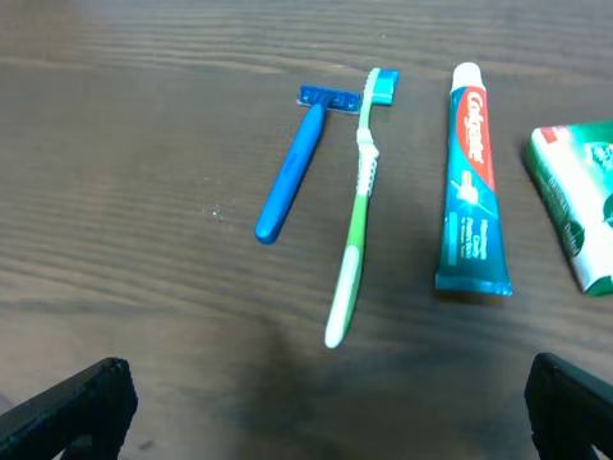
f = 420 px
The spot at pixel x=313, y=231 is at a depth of 22.5 cm.
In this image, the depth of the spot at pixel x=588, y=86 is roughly 25.5 cm.
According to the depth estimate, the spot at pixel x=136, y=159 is 27.0 cm from the camera.
